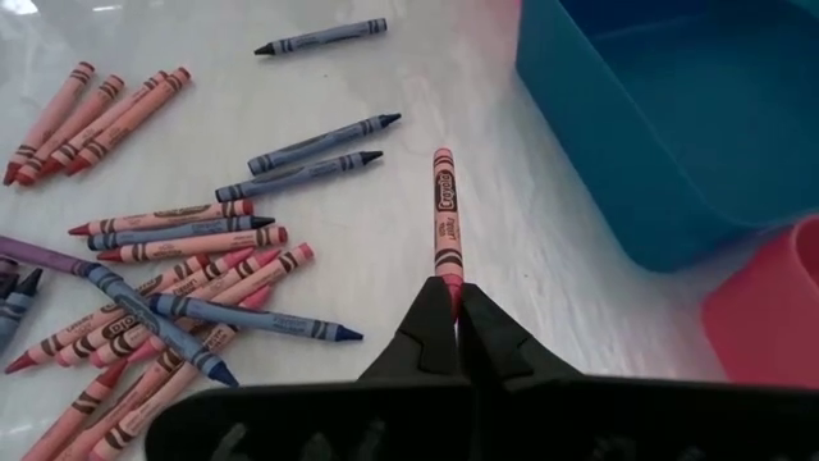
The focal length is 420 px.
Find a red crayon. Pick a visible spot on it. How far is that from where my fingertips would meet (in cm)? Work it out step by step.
Where the fingertips would meet: pixel (453, 303), depth ≈ 10.9 cm
Red crayon: pixel (109, 138), depth ≈ 23.6 cm
Ahead = object depth − fingertip depth = 23.6 − 10.9 = 12.7 cm
Right of the fingertips ≈ -18.5 cm
Down from the fingertips ≈ -7.2 cm
Distance = √(ahead² + right² + down²) = √(12.7² + (-18.5)² + (-7.2)²) = 23.6 cm
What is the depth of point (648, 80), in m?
0.269
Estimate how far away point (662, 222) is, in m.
0.180
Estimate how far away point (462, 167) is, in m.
0.235
